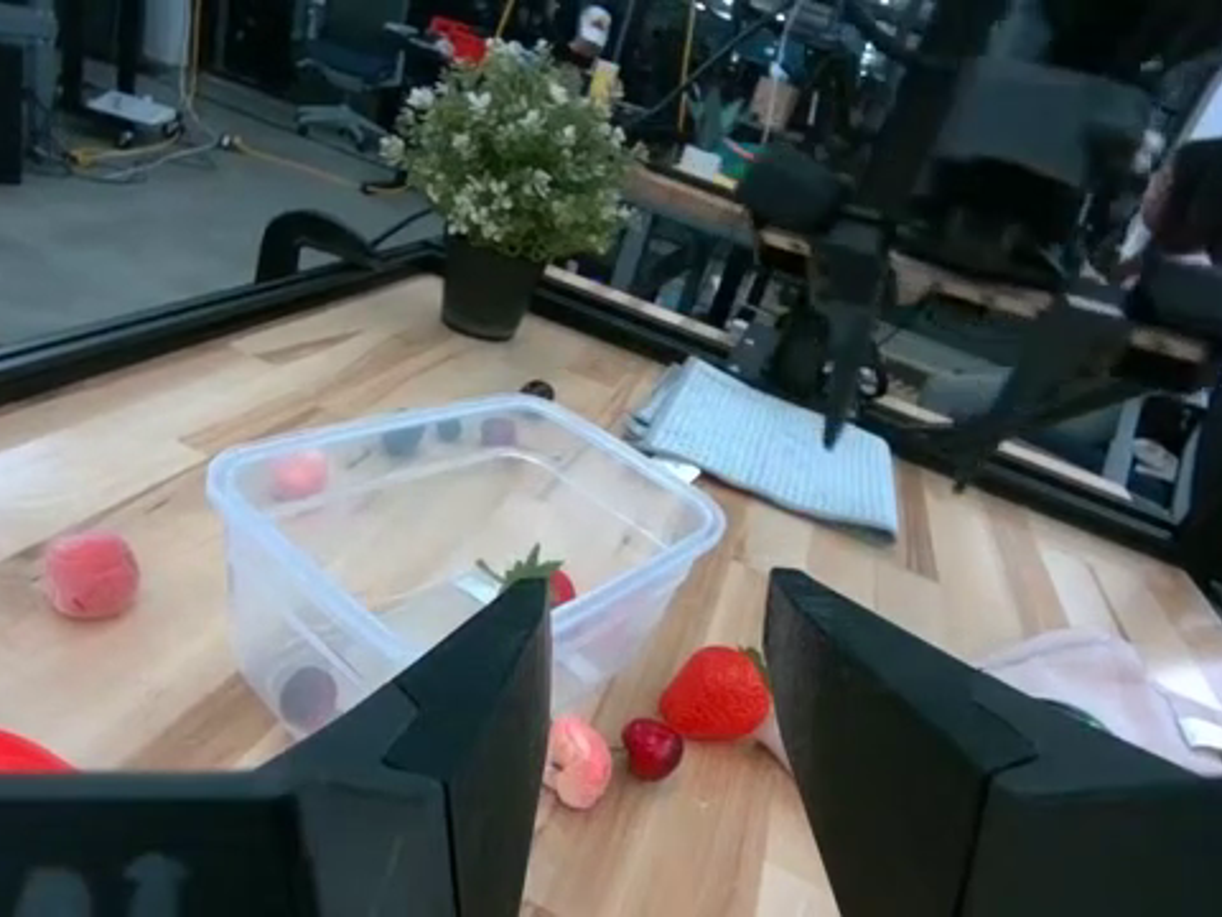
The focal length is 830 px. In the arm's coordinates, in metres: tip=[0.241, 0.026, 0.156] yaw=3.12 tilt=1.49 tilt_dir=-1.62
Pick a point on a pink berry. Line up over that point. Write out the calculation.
Pink berry: pixel (92, 571)
Going straight down, the gripper lands: below the picture
Gap right in the picture ≈ -0.145 m
Gap up in the picture ≈ 0.157 m
Picture right, in the arm's axes = (cos(yaw), sin(yaw)) = (cos(3.12), sin(3.12)) = (-1.000, 0.022)
Picture up, in the arm's axes = (-sin(yaw), cos(yaw)) = (-0.022, -1.000)
Move = gap right · picture right + gap up · picture up = -0.145 · (-1.000, 0.022) + 0.157 · (-0.022, -1.000) = (0.142, -0.160) m
Goal = tip + move = (0.241, 0.026) + (0.142, -0.160) = (0.383, -0.134) m
Length of the move = √(0.142² + (-0.160)²) = 0.214 m
Lined up before the move (within 0.02 m)? 0.214 ≥ 0.02, so no
